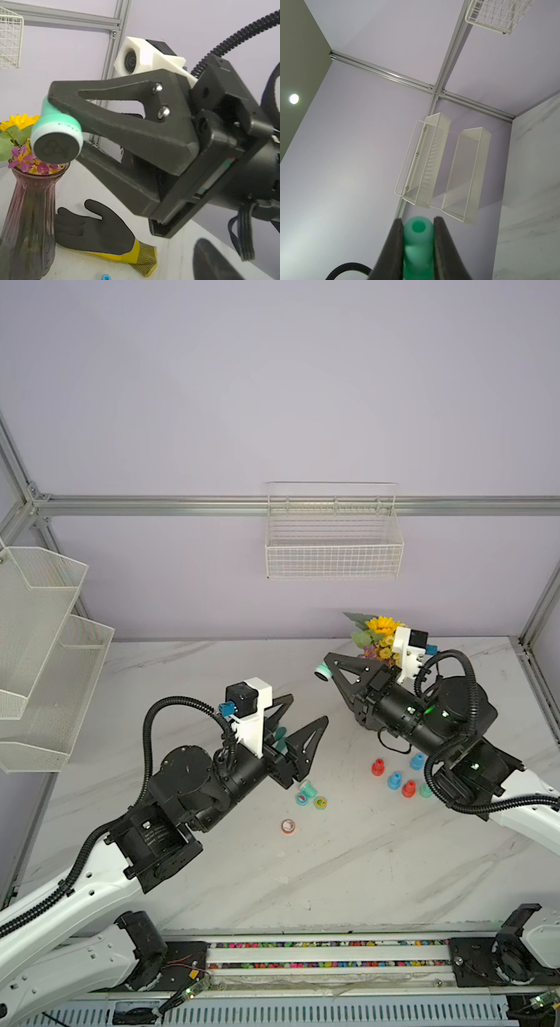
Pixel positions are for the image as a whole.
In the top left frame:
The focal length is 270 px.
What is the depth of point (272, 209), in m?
0.155
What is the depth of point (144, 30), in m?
0.823
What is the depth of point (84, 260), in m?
0.530
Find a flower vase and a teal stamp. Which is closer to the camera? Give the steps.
Flower vase: at (31, 227), depth: about 43.5 cm
Teal stamp: at (57, 139), depth: about 13.2 cm
Compare the depths: 13.2 < 43.5
Answer: teal stamp
